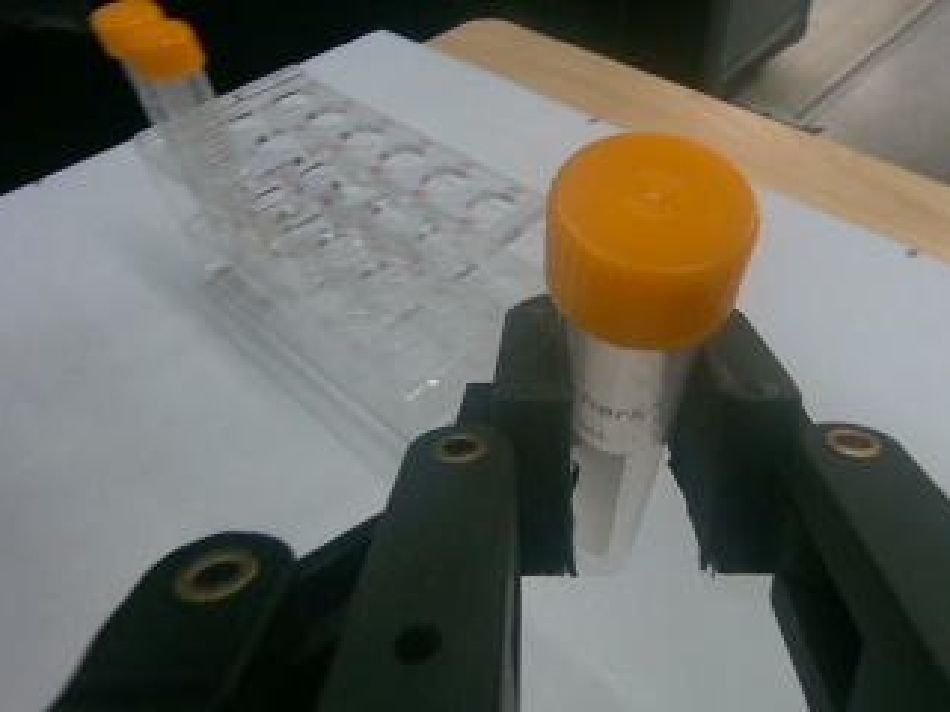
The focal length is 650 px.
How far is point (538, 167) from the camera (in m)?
0.37
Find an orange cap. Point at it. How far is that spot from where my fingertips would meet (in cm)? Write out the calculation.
Where the fingertips would meet: at (623, 393), depth ≈ 11.2 cm
Orange cap: at (164, 48), depth ≈ 20.1 cm
Ahead = object depth − fingertip depth = 20.1 − 11.2 = 8.9 cm
Right of the fingertips ≈ -13.7 cm
Down from the fingertips ≈ -10.3 cm
Total distance = √(ahead² + right² + down²) = √(8.9² + (-13.7)² + (-10.3)²) = 19.3 cm
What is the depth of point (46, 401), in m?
0.26
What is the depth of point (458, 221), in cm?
22.4
